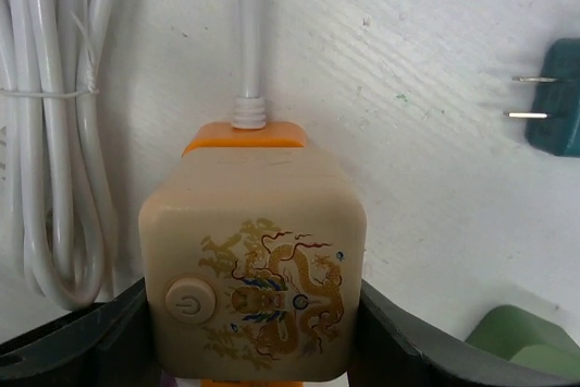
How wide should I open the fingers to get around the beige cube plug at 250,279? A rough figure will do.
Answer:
Maybe 55 millimeters.
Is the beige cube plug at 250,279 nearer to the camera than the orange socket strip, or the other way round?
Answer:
The beige cube plug is nearer the lens.
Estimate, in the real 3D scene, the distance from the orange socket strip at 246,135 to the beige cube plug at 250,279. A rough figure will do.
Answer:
Looks like 72 millimeters.
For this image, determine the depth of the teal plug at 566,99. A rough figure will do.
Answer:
Its depth is about 151 millimeters.
